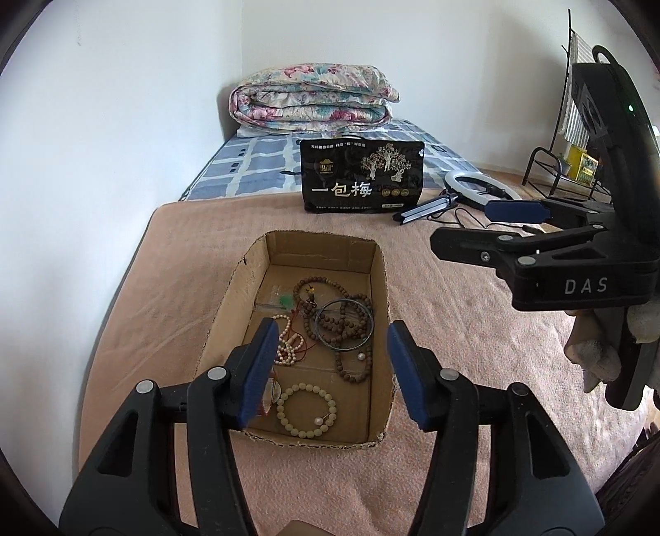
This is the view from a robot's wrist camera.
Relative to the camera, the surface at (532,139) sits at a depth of 150 centimeters.
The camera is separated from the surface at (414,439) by 20 centimeters.
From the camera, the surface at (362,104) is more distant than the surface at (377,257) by 63 centimeters.
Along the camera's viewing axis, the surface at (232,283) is 28 centimeters out.
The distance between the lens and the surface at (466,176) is 69 centimeters.
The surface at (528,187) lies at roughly 155 centimeters from the camera.
